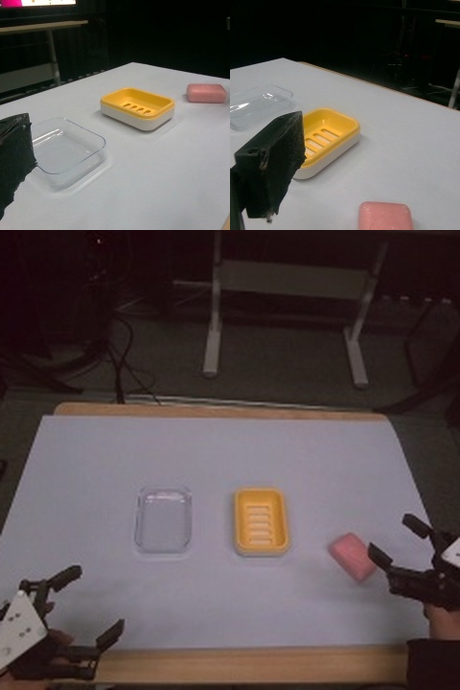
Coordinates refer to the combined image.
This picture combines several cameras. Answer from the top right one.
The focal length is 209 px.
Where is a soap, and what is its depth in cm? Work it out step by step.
Pixel: (385, 216)
Endpoints: (358, 215), (410, 215)
Apparent size = 410 − 358 = 52 px
Actual size ≈ 5.1 cm
Depth = focal length × actual size ÷ apparent size = 209 × 5.1 ÷ 52 = 20.5 cm
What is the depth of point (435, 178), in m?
0.286
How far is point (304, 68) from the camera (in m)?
0.663
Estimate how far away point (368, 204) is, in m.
0.214
